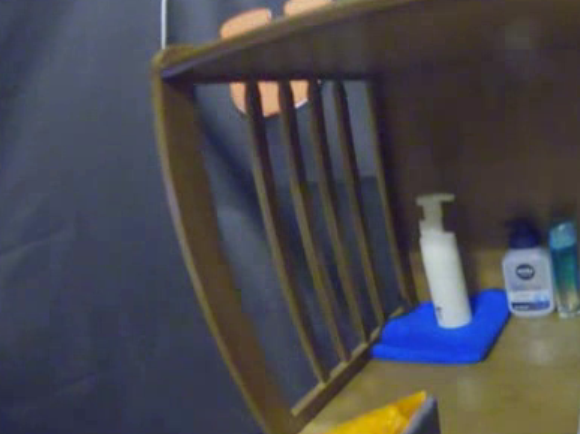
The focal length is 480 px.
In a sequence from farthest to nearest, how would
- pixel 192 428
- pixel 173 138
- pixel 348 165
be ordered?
1. pixel 192 428
2. pixel 348 165
3. pixel 173 138

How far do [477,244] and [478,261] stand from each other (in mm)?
27

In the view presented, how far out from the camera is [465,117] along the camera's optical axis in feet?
1.83

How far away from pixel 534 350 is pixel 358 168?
1.120 feet

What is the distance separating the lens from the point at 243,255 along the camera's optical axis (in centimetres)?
131.1

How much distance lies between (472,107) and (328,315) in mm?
330

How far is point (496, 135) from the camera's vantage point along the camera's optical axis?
0.54 m

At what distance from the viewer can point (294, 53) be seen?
37.2 centimetres

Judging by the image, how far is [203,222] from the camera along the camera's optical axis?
40.6cm

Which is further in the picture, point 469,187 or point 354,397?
point 469,187

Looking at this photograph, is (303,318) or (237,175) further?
(237,175)

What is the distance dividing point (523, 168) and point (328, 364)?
353mm

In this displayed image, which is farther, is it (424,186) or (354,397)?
(424,186)

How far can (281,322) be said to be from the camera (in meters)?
1.35

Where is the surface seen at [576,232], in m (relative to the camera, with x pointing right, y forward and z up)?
(0.329, 0.486, -0.022)

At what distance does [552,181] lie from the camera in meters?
0.51

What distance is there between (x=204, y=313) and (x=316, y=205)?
21.3 centimetres

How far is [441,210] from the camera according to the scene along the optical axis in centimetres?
54.1

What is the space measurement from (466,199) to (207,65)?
1.281 ft

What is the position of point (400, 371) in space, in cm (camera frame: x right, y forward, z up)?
(11.1, 51.2, -19.8)

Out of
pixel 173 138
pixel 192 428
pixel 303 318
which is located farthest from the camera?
pixel 192 428

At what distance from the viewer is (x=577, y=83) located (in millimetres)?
457

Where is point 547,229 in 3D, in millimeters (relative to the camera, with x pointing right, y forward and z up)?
(313, 527, -19)
